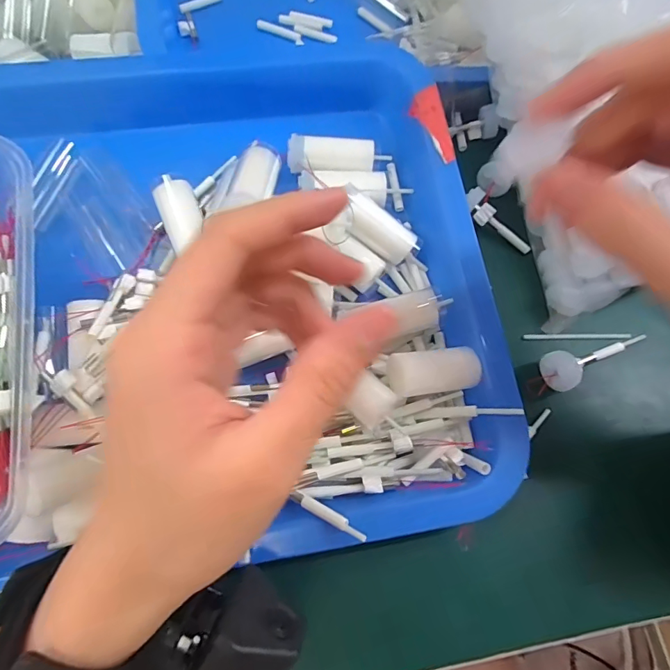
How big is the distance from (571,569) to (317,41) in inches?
13.88

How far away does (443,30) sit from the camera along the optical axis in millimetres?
318

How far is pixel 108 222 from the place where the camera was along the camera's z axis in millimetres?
240

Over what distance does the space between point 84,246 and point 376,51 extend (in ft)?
0.654

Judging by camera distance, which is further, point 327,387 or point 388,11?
point 388,11

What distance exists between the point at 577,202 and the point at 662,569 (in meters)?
0.177

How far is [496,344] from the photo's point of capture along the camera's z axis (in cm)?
21.2

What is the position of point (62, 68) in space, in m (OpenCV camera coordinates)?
(-0.152, -0.148, 0.248)

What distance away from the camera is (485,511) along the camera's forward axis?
0.195 meters

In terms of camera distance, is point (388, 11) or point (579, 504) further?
point (388, 11)

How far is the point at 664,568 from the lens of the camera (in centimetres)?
20.2

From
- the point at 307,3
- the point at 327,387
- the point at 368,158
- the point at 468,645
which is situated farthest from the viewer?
the point at 307,3

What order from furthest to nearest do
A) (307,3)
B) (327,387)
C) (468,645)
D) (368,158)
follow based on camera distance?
(307,3) → (368,158) → (468,645) → (327,387)

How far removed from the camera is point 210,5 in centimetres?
30.6

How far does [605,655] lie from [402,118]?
2.614 ft

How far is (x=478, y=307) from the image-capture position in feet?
0.714

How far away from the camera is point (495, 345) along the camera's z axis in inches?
8.37

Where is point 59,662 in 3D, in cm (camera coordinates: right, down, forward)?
(-7.6, 9.0, 12.2)

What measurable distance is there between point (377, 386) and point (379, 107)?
176 mm

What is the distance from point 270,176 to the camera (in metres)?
0.223

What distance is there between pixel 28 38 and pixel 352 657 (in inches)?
16.22

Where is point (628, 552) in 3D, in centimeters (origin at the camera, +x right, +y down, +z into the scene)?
(13.8, 10.2, 20.9)

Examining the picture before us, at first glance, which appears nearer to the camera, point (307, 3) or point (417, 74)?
point (417, 74)
